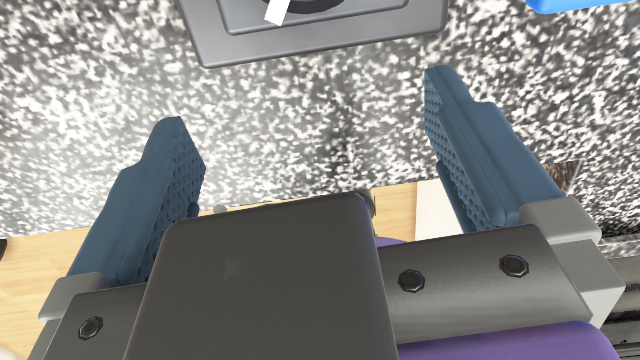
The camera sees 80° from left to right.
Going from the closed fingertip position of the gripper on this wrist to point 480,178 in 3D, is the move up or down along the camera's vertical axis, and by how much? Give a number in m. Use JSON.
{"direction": "down", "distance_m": 0.023}

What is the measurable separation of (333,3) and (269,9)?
0.031m

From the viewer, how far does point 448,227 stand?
131.4 centimetres

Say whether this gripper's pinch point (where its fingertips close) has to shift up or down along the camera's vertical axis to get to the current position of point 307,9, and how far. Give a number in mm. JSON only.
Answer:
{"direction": "up", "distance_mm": 57}

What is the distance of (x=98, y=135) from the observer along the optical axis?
386 millimetres

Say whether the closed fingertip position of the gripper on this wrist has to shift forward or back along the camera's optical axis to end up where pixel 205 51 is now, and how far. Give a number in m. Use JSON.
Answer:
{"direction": "forward", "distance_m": 0.142}

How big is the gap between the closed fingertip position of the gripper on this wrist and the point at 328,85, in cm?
21.6

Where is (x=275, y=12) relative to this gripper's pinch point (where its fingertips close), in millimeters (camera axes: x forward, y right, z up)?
(21, -15, 54)

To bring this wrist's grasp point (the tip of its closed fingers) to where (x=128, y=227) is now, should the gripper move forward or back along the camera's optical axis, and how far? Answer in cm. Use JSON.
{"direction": "back", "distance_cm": 4.9}

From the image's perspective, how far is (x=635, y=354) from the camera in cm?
80.1

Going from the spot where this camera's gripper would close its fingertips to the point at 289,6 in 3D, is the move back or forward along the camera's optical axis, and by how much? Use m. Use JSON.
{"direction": "forward", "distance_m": 0.024}

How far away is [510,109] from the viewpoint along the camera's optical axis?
0.390m

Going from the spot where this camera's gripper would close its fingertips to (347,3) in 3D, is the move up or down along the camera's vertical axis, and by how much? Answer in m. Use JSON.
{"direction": "up", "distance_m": 0.085}

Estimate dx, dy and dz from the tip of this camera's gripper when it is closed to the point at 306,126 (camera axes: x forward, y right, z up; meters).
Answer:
(0.235, -0.008, 0.031)

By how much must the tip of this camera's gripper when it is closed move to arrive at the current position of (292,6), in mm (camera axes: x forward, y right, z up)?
(24, -7, 58)

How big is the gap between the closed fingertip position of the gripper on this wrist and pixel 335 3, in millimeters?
67

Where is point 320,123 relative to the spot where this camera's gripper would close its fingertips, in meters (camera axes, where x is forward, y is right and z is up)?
(0.233, 0.006, 0.034)

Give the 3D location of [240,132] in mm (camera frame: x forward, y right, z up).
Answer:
(392, -81, 48)
